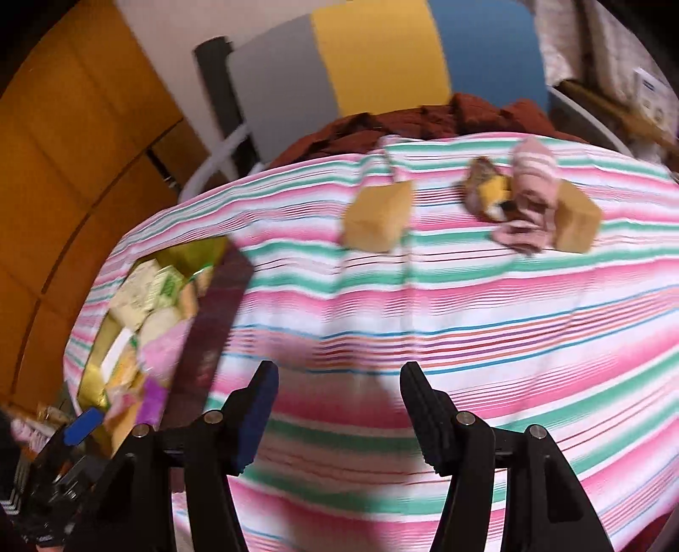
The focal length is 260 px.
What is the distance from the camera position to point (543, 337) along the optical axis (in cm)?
15.4

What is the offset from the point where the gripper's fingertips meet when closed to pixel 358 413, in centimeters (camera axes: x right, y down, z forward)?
(1.3, 4.3, 3.9)

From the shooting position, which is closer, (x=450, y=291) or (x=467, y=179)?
(x=450, y=291)

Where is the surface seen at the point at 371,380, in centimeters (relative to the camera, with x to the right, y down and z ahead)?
(2.4, 5.9, 17.8)

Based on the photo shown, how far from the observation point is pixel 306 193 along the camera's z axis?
336 millimetres

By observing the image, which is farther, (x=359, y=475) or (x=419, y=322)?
(x=419, y=322)

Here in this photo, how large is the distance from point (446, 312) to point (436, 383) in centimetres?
5.6

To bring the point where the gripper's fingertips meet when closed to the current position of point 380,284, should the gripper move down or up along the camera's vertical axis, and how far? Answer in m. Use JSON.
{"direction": "up", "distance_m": 0.047}

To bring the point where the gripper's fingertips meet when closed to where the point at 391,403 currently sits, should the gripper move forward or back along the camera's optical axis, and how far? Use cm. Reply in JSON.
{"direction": "forward", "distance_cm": 3.6}

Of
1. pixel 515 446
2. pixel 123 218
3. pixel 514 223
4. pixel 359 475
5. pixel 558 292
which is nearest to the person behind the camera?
pixel 515 446

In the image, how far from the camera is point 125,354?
26.2 centimetres

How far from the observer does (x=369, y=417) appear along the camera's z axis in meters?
0.16

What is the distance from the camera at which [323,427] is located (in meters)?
0.17

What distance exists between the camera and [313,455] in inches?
6.35

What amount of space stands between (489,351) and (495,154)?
284 millimetres

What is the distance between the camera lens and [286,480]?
15.6cm

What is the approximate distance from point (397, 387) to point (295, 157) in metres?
0.57

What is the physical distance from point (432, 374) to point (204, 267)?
0.985 feet

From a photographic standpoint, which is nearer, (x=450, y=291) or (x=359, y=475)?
(x=359, y=475)

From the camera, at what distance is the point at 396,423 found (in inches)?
6.17

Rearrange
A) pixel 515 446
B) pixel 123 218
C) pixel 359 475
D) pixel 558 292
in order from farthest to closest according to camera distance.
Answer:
pixel 123 218, pixel 558 292, pixel 359 475, pixel 515 446

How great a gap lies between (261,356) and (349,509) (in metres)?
0.14

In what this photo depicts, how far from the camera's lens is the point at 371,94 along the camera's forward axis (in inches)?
25.32

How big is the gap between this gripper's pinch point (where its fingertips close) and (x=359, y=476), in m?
0.08

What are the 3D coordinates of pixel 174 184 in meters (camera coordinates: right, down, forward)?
(-0.795, -0.546, 1.004)

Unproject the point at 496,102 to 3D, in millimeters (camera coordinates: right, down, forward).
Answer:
(502, -619, 538)

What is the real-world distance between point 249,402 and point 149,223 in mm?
740
